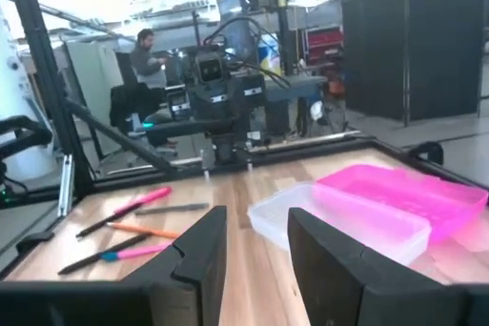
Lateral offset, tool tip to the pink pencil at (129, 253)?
Left: 6.4 in
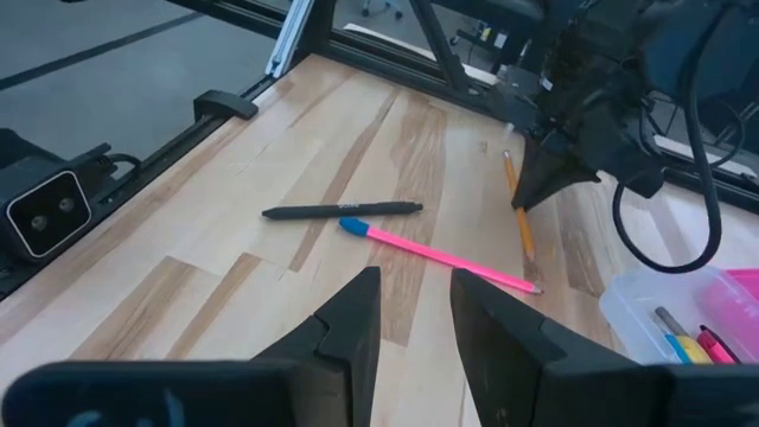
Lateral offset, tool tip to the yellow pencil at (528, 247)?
Right: 5.1 in
